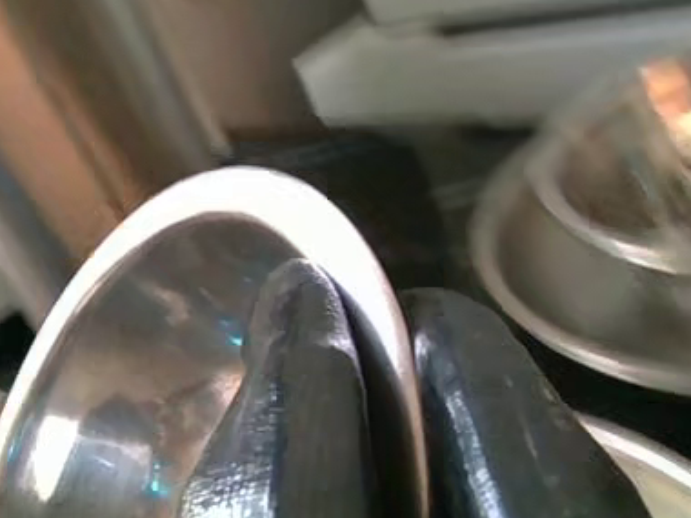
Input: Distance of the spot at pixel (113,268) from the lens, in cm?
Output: Approx. 14.4 centimeters
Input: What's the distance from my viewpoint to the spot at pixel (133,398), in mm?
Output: Approx. 154 millimeters
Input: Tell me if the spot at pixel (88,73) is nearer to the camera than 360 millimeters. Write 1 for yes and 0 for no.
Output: 1
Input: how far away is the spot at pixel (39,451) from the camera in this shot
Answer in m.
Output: Approx. 0.156 meters
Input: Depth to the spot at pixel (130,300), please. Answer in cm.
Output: Approx. 14.7 centimeters
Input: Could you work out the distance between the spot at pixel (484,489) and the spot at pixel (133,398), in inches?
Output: Approx. 4.3 inches
